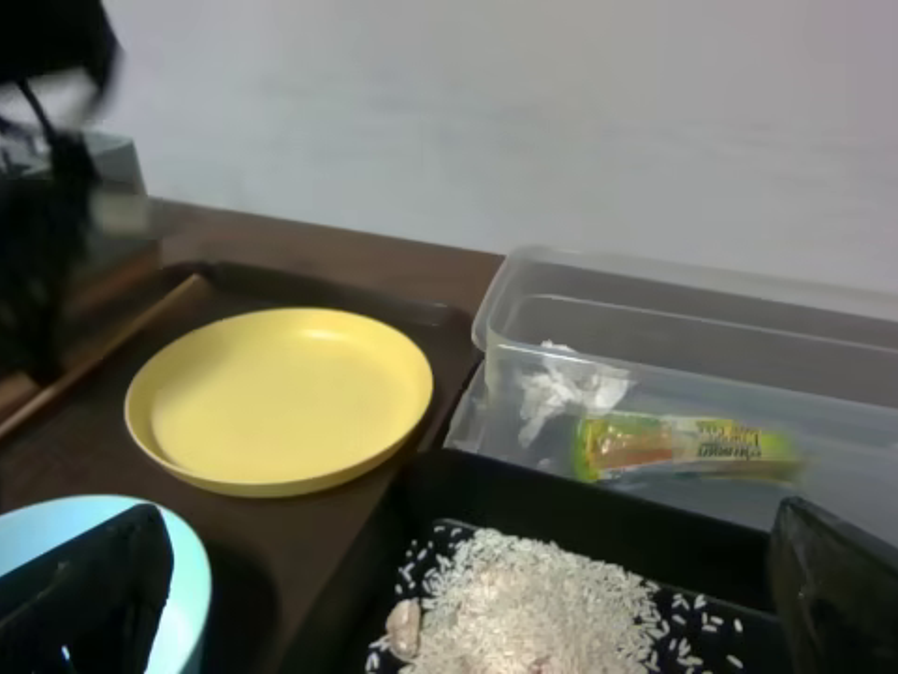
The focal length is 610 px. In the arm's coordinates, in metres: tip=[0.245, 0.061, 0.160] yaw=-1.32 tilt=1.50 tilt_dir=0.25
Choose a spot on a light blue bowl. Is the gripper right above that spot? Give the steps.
Light blue bowl: at (15, 536)
Where the gripper would land: below the picture
Error right in the picture ≈ -0.175 m
Error up in the picture ≈ 0.107 m
Picture right, in the arm's axes = (cos(yaw), sin(yaw)) = (cos(-1.32), sin(-1.32)) = (0.248, -0.969)
Picture up, in the arm's axes = (-sin(yaw), cos(yaw)) = (0.969, 0.248)
Move = error right × picture right + error up × picture up = -0.175 × (0.248, -0.969) + 0.107 × (0.969, 0.248) = (0.060, 0.196) m
Target = tip + move = (0.245, 0.061) + (0.060, 0.196) = (0.305, 0.257) m
Distance to move = √(0.060² + 0.196²) = 0.205 m
Lined up (within 0.02 m)? 0.205 ≥ 0.02, so no
